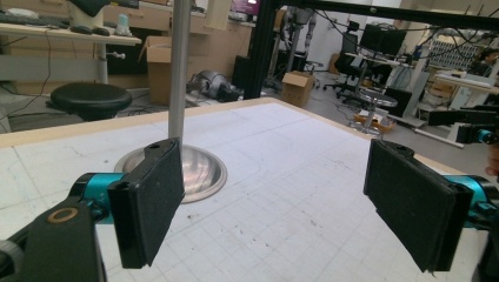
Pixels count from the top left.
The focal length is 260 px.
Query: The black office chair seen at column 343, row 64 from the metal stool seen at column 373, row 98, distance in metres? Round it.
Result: 1.94 metres
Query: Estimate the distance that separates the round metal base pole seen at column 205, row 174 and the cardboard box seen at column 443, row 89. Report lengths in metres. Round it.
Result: 4.34 metres
